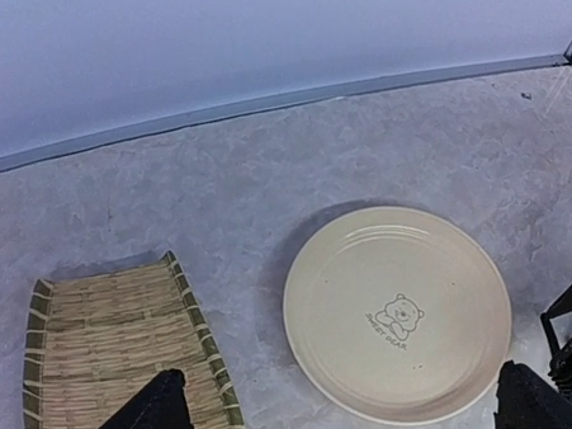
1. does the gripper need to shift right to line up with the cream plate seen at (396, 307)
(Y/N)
Y
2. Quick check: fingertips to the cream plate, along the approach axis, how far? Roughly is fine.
Roughly 23 centimeters ahead of the tips.
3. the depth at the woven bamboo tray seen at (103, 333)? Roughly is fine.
It's about 31 centimeters away.
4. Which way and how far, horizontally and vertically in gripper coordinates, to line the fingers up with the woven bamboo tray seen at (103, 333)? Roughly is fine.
It's 19 centimeters left and 17 centimeters down.
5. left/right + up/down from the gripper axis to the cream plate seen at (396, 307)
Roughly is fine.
You'd move 5 centimeters right and 19 centimeters down.
